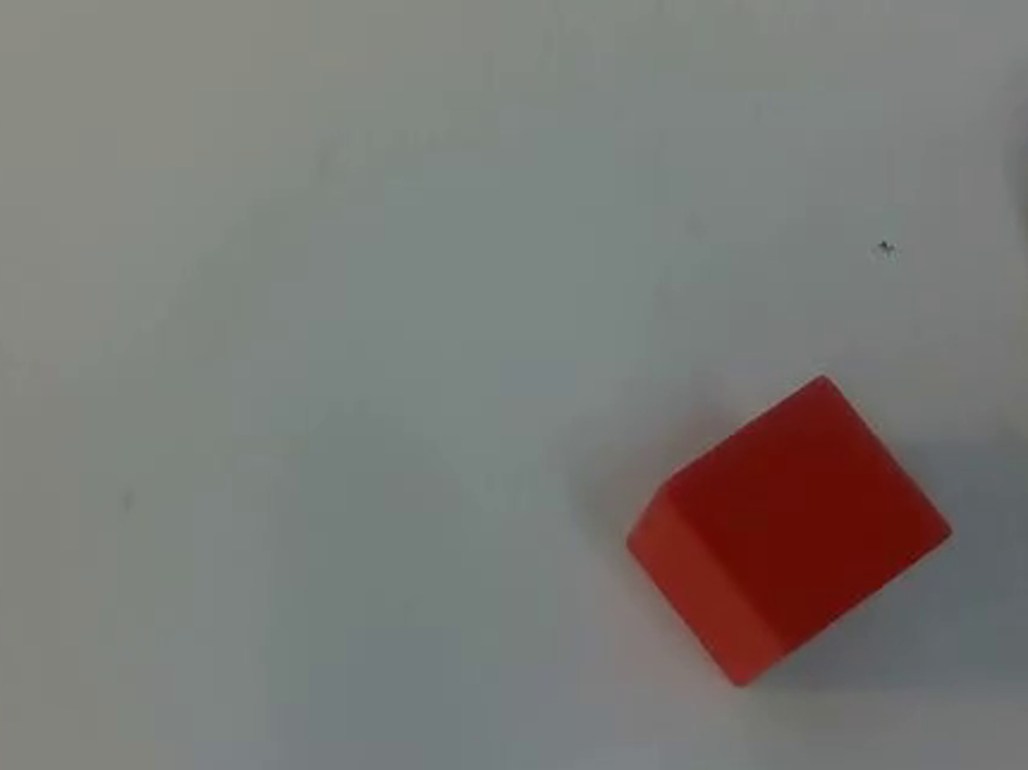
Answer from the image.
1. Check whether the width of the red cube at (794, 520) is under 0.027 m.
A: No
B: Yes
A
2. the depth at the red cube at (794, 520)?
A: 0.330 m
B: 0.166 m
A
